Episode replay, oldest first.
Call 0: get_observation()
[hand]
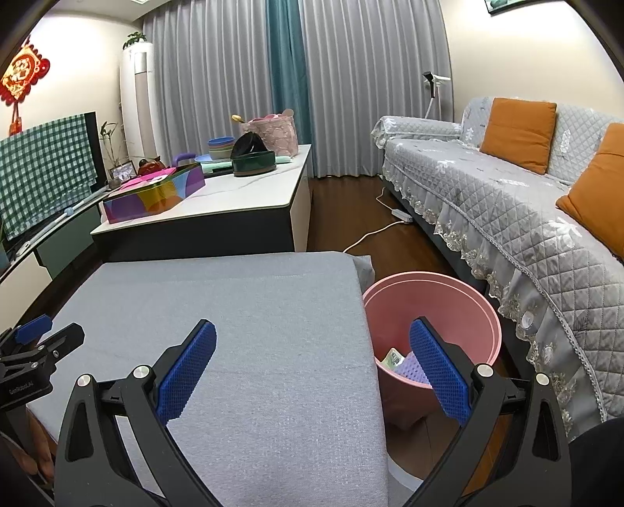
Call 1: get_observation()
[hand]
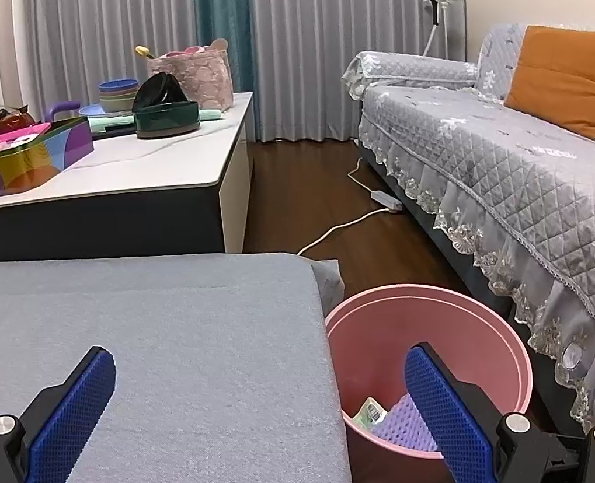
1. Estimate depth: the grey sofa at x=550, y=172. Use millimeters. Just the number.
489
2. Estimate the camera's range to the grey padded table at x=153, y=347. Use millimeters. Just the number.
312
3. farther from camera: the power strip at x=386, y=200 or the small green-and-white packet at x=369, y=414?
power strip
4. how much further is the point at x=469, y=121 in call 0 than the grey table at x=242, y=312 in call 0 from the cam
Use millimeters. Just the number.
954
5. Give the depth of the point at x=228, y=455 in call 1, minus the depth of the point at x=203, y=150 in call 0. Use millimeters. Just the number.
-1824
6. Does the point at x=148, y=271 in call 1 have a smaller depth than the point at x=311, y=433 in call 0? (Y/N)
N.
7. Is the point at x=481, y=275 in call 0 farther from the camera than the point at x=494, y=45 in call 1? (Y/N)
N.
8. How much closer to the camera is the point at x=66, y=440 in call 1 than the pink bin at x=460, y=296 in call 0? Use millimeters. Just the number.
323
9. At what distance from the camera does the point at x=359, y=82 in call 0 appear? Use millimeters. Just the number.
1711
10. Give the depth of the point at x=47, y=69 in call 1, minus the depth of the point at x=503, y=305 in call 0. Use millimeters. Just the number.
1336
